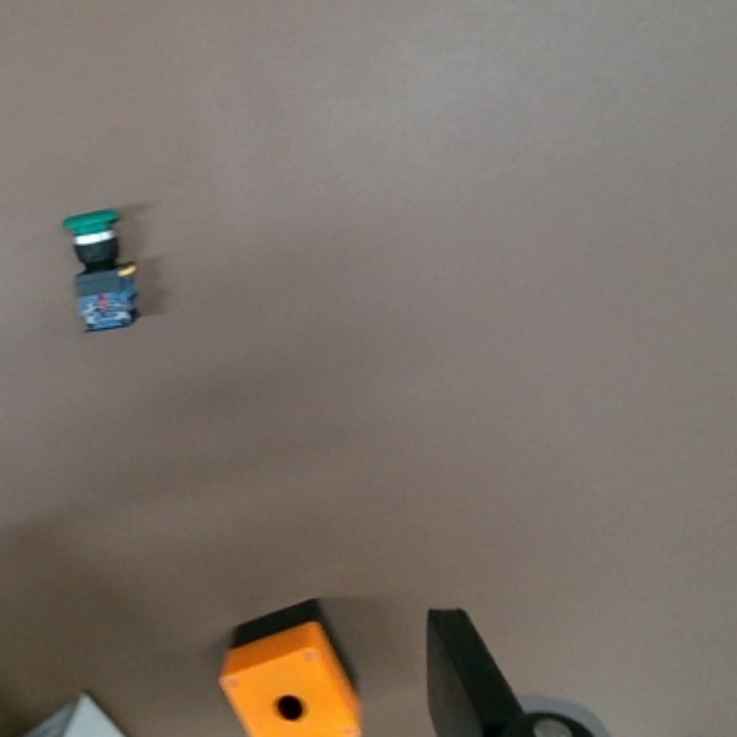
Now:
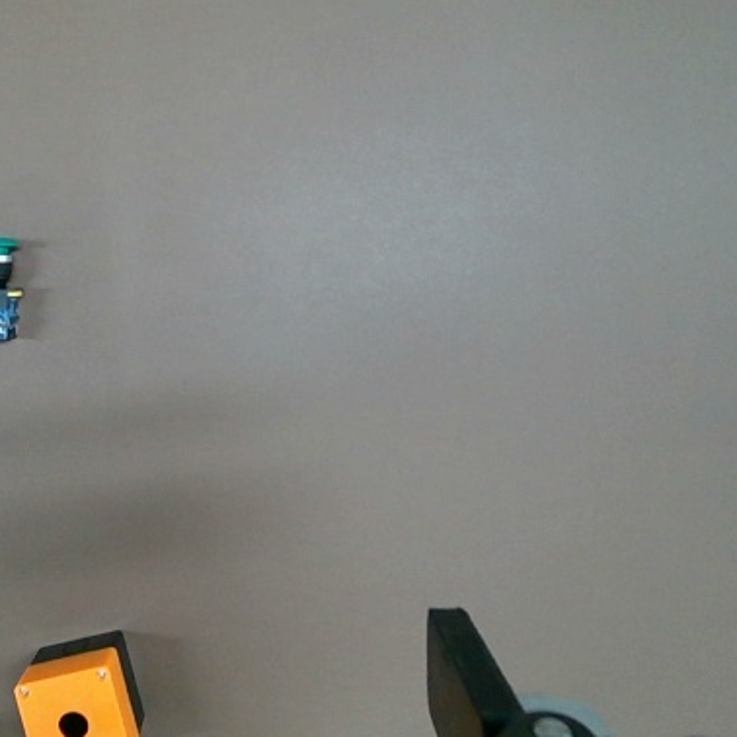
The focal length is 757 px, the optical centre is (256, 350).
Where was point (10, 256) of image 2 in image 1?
[113, 230]
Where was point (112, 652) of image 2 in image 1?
[313, 626]
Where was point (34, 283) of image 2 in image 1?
[145, 253]
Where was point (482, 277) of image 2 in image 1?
[677, 132]
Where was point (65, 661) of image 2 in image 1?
[267, 643]
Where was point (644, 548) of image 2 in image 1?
out of view
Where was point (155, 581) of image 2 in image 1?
[342, 545]
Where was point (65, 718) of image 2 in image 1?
[279, 702]
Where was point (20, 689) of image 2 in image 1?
[227, 679]
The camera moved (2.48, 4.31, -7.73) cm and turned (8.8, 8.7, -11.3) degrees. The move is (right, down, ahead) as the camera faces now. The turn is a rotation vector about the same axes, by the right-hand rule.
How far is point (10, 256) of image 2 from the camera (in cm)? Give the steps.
Match in image 1: (113, 230)
Lens distortion: small
Without the rotation = (113, 230) rotated by (-8.8, -8.7, 11.3) degrees = (9, 307)
Shift in y = 307 - 256 = 51 px
Pixels from centre = 307 - 350 = -43 px
Depth = (focal length * move down - pixels from centre * move ahead) / shift = (757 * 4.31 - (-43) * (-7.73)) / 51 = (3262.67 - 332.39) / 51 = 2930.28 / 51 = 57.5 cm
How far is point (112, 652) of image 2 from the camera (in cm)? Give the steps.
Match in image 1: (313, 626)
Lens distortion: small
Without the rotation = (313, 626) rotated by (-8.8, -8.7, 11.3) degrees = (127, 763)
Shift in y = 763 - 652 = 111 px
Pixels from centre = 763 - 350 = 413 px
Depth = (focal length * move down - pixels from centre * move ahead) / shift = (757 * 4.31 - 413 * (-7.73)) / 111 = (3262.67 - (-3192.49)) / 111 = 6455.16 / 111 = 58.2 cm
